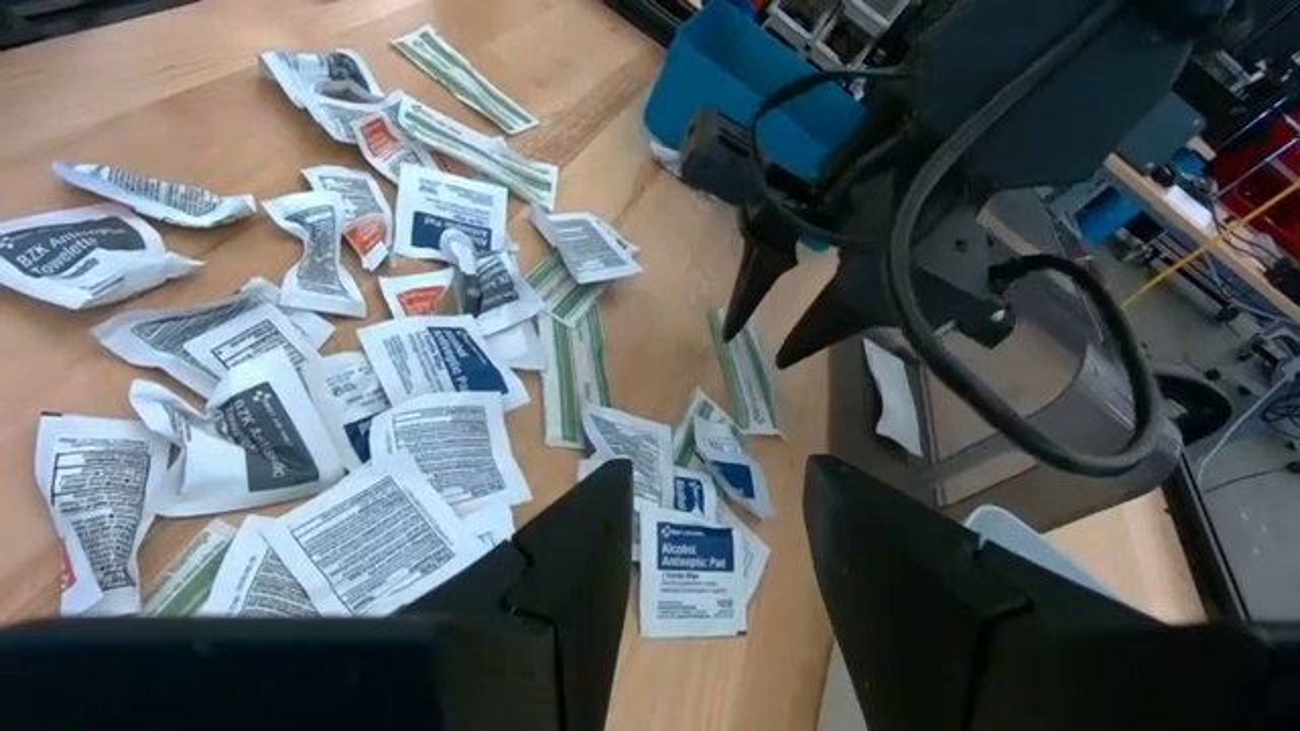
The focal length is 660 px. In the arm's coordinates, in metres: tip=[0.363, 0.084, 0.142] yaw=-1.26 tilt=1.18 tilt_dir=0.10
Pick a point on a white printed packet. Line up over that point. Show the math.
White printed packet: at (258, 457)
Going straight down, the gripper lands at: (475, 719)
Gap right in the picture ≈ -0.085 m
Gap up in the picture ≈ 0.061 m
Picture right, in the arm's axes = (cos(yaw), sin(yaw)) = (cos(-1.26), sin(-1.26)) = (0.306, -0.952)
Picture up, in the arm's axes = (-sin(yaw), cos(yaw)) = (0.952, 0.306)
Move = gap right × picture right + gap up × picture up = -0.085 × (0.306, -0.952) + 0.061 × (0.952, 0.306) = (0.032, 0.100) m
New position = tip + move = (0.363, 0.084) + (0.032, 0.100) = (0.395, 0.184) m
Distance to move = √(0.032² + 0.100²) = 0.105 m
Already lined up (within 0.02 m)? 0.105 ≥ 0.02, so no
